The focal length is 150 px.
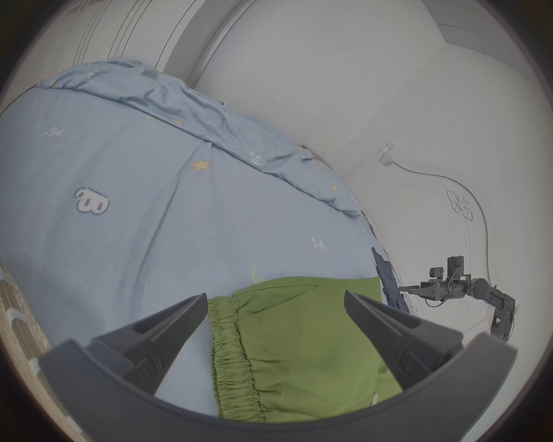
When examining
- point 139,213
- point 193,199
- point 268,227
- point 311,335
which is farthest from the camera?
point 268,227

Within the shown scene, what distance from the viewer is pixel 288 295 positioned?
19.2 centimetres

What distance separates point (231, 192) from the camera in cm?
26.5

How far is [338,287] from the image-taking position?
10.17 inches

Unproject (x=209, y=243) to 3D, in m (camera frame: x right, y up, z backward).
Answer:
(-0.084, -0.028, -0.177)

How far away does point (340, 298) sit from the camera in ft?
0.797

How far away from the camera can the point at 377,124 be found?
1125mm

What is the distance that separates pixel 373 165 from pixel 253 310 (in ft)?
4.392

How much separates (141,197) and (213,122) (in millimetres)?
300

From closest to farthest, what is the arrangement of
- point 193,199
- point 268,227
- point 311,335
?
point 311,335 → point 193,199 → point 268,227

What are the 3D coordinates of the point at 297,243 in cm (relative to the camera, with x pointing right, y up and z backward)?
(4.3, -4.5, -29.4)

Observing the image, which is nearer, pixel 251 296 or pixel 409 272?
pixel 251 296

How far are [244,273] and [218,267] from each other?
3.4 cm

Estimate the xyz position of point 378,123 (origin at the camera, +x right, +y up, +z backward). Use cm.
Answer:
(99.8, 95.8, -112.4)

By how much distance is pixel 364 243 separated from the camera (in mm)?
599

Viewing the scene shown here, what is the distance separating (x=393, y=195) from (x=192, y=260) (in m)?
1.167

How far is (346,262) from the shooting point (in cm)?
38.2

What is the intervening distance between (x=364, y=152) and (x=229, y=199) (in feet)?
4.754

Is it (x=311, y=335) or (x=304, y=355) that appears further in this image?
(x=311, y=335)

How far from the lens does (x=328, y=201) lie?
1.947 ft

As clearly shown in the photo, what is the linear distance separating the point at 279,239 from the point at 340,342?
0.198 metres

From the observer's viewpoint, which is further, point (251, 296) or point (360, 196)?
point (360, 196)

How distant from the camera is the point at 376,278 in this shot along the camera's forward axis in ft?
1.193
